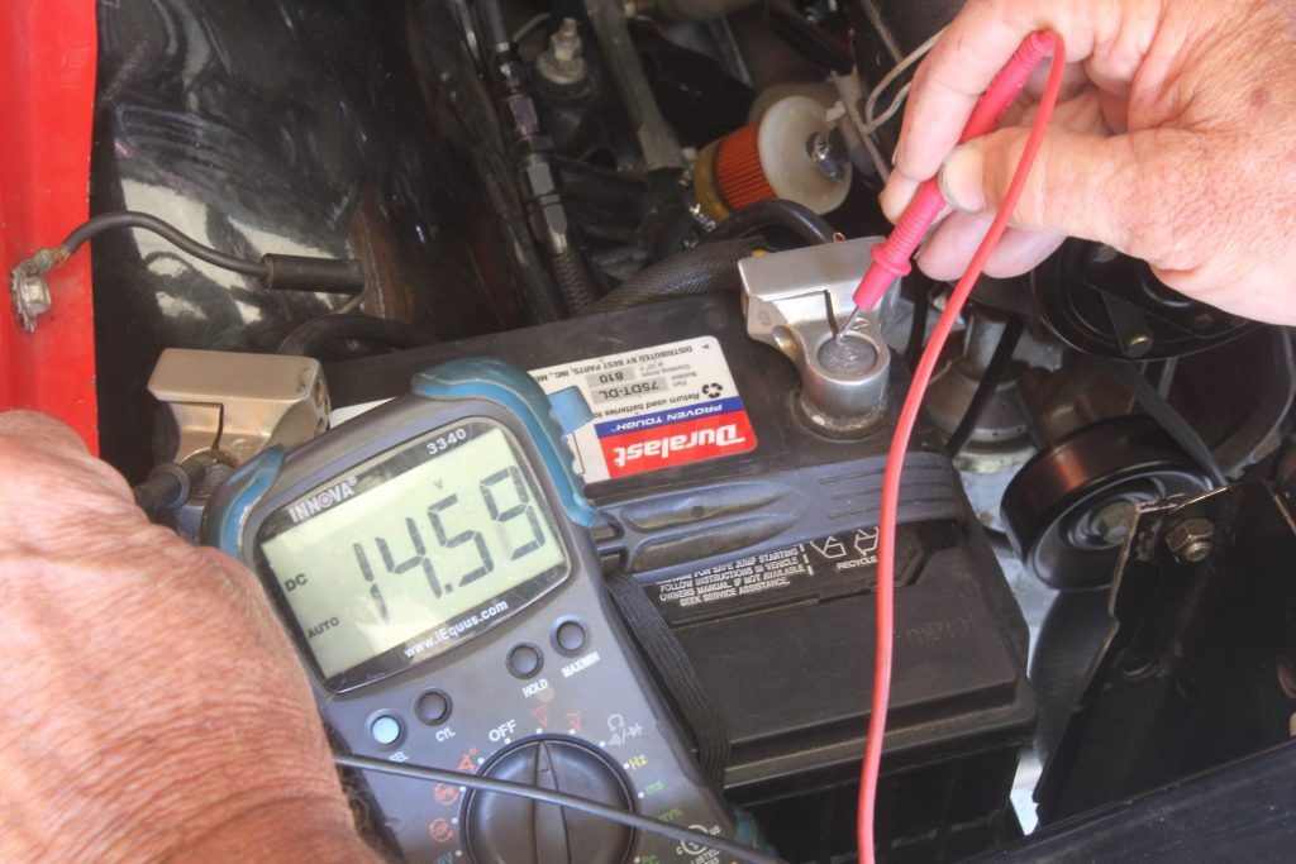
**Tell me the width of the metal clip @ (814, 325) in the real world. Give it in inches. Answer in a sentence.**
The span of the metal clip @ (814, 325) from edge to edge is 1.5 inches.

**Between the metal clip @ (814, 325) and the plastic engine component @ (770, 162), which is further from where the shot was taken? Answer in a sentence.**
Of the plastic engine component @ (770, 162) and the metal clip @ (814, 325), the camera is farther from the plastic engine component.

